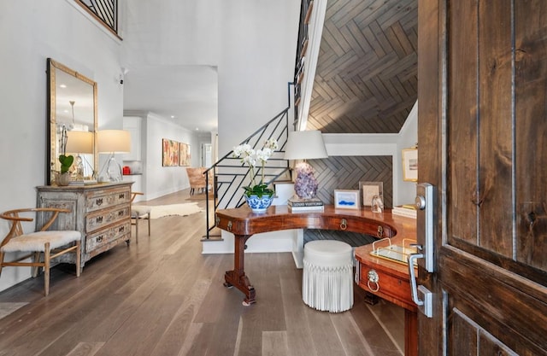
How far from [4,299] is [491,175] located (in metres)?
3.45

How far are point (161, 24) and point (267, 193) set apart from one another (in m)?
3.59

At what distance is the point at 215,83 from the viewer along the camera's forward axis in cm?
593

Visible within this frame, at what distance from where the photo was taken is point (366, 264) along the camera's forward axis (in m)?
1.19

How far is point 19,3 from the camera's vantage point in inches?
110

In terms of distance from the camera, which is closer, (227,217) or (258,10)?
(227,217)

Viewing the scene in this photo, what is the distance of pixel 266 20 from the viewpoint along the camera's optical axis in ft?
14.7

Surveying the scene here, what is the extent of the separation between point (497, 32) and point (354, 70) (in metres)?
1.93

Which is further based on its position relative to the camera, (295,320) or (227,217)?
(227,217)

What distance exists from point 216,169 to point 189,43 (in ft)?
6.71

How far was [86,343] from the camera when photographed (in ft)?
6.01

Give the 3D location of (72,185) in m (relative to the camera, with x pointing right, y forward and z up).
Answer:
(-2.22, 3.20, -0.09)

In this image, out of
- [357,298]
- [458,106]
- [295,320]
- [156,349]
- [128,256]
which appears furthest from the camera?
[128,256]

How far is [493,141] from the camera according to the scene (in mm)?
561

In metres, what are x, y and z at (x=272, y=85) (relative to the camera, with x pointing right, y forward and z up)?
(-0.02, 4.45, 1.42)

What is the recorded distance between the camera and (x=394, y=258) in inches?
46.2

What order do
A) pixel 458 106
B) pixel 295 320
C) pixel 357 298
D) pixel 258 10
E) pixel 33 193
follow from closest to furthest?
pixel 458 106 < pixel 295 320 < pixel 357 298 < pixel 33 193 < pixel 258 10

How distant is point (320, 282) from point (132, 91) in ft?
20.2

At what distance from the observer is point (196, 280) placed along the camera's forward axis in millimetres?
2883

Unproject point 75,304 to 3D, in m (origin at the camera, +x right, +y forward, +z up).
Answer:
(-1.61, 2.37, -1.03)

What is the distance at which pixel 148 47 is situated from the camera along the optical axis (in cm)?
462

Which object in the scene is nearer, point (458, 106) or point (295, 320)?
point (458, 106)

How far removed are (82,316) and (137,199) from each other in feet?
22.4
